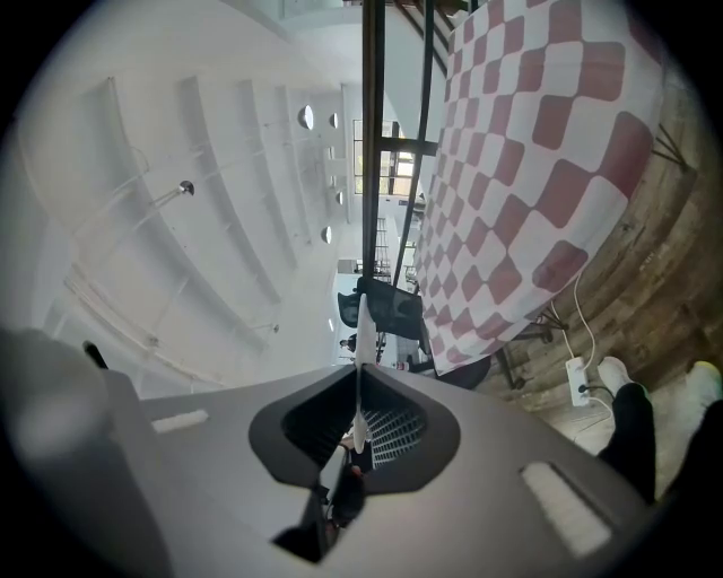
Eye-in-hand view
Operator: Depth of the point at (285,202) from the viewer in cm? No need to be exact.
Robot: About 449 centimetres.
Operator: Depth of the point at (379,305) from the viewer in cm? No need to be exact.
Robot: About 115 centimetres.
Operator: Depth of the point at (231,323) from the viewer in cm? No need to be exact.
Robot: About 304 centimetres.
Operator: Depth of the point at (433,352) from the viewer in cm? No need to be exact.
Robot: About 59 centimetres.
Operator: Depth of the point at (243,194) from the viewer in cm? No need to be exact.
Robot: About 306 centimetres.
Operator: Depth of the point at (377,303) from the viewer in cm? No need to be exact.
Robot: About 114 centimetres.
